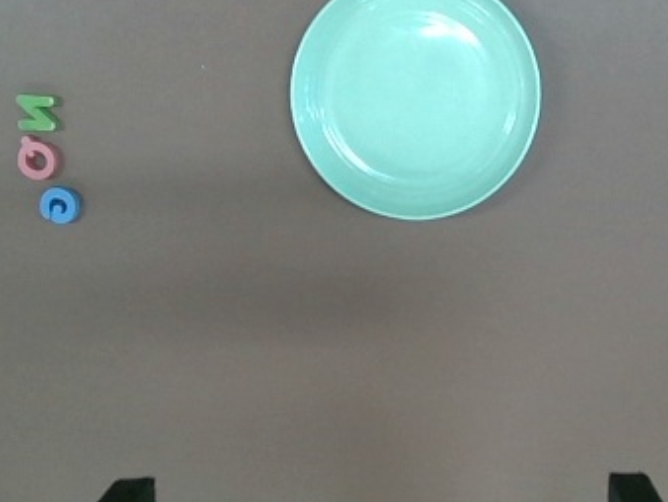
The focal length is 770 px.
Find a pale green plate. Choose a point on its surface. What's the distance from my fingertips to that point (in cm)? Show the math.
Where the fingertips would meet: pixel (382, 489), depth ≈ 16.4 cm
Pale green plate: pixel (414, 95), depth ≈ 62.5 cm
Forward = object depth - fingertip depth = 62.5 - 16.4 = 46.1 cm
Right of the fingertips ≈ -0.5 cm
Down from the fingertips ≈ -15.3 cm
Total distance = √(forward² + right² + down²) = √(46.1² + (-0.5)² + (-15.3)²) = 48.6 cm
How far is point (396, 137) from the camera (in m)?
0.63
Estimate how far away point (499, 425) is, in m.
0.69
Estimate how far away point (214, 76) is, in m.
0.63
